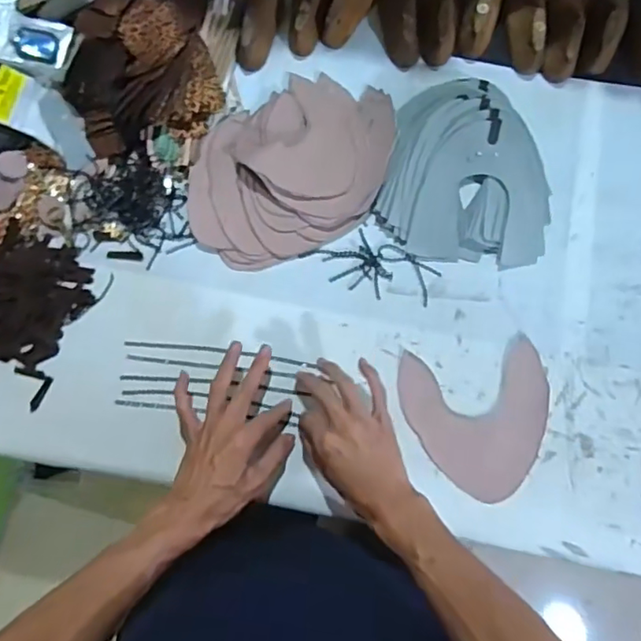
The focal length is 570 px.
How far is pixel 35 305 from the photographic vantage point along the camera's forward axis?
2.162 ft

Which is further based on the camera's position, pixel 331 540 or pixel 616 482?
pixel 616 482

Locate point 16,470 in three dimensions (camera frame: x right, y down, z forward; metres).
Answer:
(-0.720, 0.341, 1.384)

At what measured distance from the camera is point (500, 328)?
673 mm

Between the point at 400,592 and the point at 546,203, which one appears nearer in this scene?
the point at 400,592

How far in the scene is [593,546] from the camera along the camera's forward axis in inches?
25.19

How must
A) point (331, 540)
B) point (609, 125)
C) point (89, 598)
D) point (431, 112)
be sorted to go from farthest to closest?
1. point (609, 125)
2. point (431, 112)
3. point (331, 540)
4. point (89, 598)

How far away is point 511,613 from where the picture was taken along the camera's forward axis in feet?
1.466

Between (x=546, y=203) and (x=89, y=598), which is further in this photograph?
(x=546, y=203)

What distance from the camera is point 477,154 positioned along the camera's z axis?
0.641 m

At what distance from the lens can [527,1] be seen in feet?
2.293

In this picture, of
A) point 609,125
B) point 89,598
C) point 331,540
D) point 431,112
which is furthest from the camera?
point 609,125

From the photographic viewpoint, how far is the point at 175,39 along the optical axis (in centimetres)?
64.7

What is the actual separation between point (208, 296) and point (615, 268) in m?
0.489

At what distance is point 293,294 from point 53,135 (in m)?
0.351

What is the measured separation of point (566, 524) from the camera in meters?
0.642

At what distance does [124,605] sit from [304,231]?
408mm

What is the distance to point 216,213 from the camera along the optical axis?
2.224 ft

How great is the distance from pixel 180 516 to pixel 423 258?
0.382 metres

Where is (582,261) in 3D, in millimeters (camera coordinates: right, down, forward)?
(314, -76, 680)

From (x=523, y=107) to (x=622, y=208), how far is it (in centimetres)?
18.3

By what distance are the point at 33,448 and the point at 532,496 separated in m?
0.553

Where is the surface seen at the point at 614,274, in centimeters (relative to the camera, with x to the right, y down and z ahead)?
(35.0, -6.0, 67.7)
